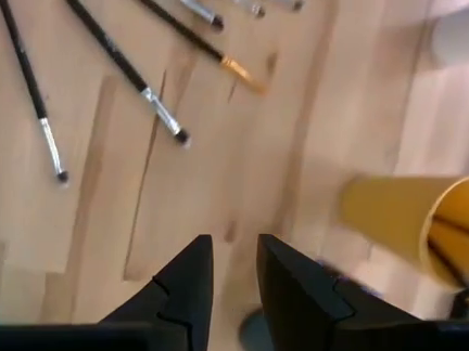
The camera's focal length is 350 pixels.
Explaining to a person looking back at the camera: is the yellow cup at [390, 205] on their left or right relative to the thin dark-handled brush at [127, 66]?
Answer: Left.
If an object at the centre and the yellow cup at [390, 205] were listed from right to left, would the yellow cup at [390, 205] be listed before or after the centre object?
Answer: Before.
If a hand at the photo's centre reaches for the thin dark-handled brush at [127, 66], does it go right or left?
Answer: Left.
